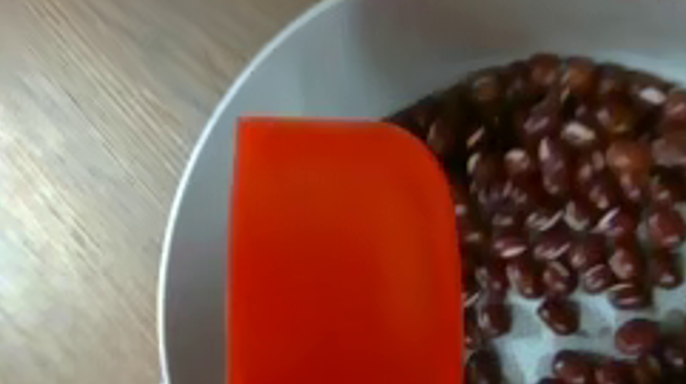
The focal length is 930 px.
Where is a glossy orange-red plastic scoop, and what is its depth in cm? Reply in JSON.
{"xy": [343, 288], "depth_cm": 10.5}
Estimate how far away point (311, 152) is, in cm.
11.4
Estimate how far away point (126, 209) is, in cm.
29.8
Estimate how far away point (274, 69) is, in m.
0.16
